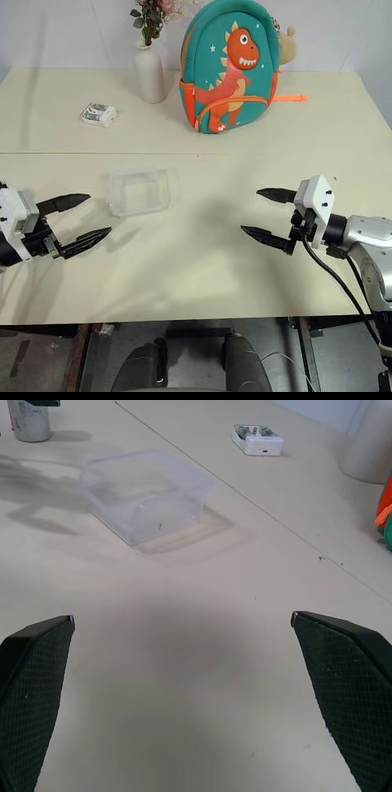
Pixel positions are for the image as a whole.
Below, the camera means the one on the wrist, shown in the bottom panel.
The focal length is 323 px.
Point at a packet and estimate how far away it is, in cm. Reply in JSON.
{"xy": [257, 439], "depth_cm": 47.9}
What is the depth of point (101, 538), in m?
0.30
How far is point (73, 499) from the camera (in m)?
0.35
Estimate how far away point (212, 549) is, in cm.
30.4
